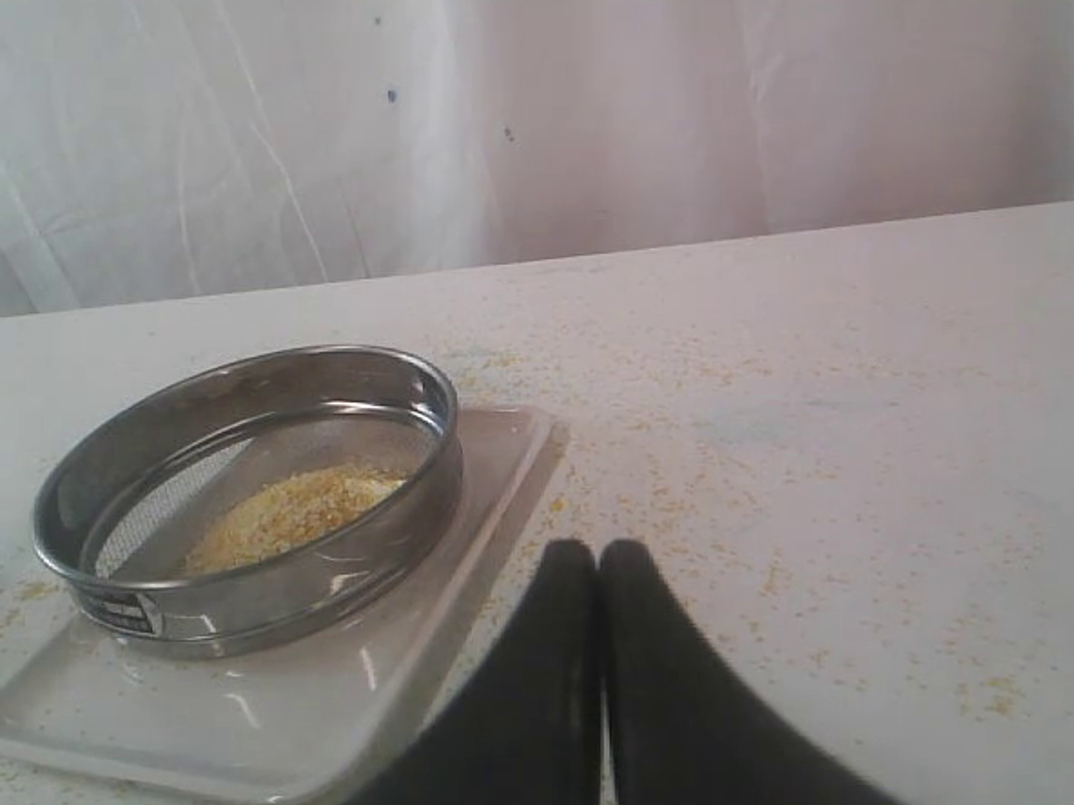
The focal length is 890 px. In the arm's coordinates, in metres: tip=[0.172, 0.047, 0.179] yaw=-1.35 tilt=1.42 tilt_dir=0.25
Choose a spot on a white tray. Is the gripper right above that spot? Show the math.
White tray: pixel (260, 727)
Spot straight below the gripper: below the image
Error right in the image ~ -0.158 m
Error up in the image ~ 0.154 m
Image right, in the arm's axes = (cos(yaw), sin(yaw)) = (cos(-1.35), sin(-1.35)) = (0.219, -0.976)
Image up, in the arm's axes = (-sin(yaw), cos(yaw)) = (0.976, 0.219)
Move = error right * image right + error up * image up = -0.158 * (0.219, -0.976) + 0.154 * (0.976, 0.219) = (0.116, 0.188) m
New position = tip + move = (0.172, 0.047) + (0.116, 0.188) = (0.288, 0.235) m
Length of the move = sqrt(0.116**2 + 0.188**2) = 0.221 m
Lined up (within 0.02 m)? 0.221 >= 0.02, so no
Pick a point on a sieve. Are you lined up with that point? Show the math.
Sieve: pixel (127, 504)
Spot straight below the gripper: below the image
Error right in the image ~ -0.275 m
Error up in the image ~ 0.304 m
Image right, in the arm's axes = (cos(yaw), sin(yaw)) = (cos(-1.35), sin(-1.35)) = (0.219, -0.976)
Image up, in the arm's axes = (-sin(yaw), cos(yaw)) = (0.976, 0.219)
Move = error right * image right + error up * image up = -0.275 * (0.219, -0.976) + 0.304 * (0.976, 0.219) = (0.236, 0.335) m
New position = tip + move = (0.172, 0.047) + (0.236, 0.335) = (0.408, 0.382) m
Length of the move = sqrt(0.236**2 + 0.335**2) = 0.410 m
Lined up (within 0.02 m)? 0.410 >= 0.02, so no
